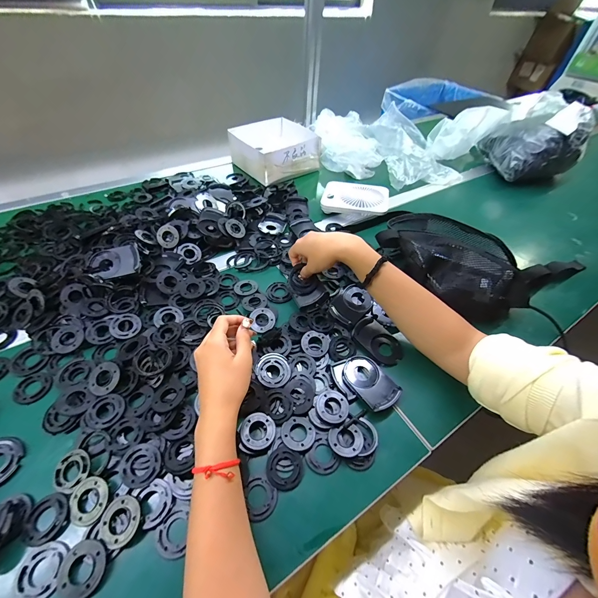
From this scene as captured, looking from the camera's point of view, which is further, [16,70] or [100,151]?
[100,151]

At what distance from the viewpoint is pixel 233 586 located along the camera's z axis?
0.760 ft

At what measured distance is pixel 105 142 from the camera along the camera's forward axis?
1.68 metres

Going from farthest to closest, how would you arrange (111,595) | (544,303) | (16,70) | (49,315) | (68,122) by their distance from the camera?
(68,122) > (16,70) > (544,303) > (49,315) > (111,595)

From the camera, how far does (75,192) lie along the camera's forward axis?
28.91 inches

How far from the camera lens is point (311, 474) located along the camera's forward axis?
1.111ft

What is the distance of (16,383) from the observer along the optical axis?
392 millimetres

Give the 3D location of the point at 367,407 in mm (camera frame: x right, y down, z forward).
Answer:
(95, 150, 385)

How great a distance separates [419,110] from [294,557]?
1792 mm

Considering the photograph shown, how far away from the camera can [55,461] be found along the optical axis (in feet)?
1.11

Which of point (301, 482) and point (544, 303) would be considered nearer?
point (301, 482)

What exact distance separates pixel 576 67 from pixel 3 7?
2.73 meters

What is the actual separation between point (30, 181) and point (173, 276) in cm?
187.2

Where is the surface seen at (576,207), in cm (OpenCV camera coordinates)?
(75.7, -25.0, 76.1)

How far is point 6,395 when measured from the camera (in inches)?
14.96

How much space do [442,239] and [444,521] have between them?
16.85 inches

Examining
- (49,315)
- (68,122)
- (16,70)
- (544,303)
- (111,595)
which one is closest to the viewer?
(111,595)

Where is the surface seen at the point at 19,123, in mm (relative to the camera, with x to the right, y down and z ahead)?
(-1512, -950, 1506)

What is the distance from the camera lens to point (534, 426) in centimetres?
30.6

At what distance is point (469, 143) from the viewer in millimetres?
878

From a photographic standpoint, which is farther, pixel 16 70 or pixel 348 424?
pixel 16 70

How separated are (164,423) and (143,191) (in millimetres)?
630

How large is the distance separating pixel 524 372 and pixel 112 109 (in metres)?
2.16
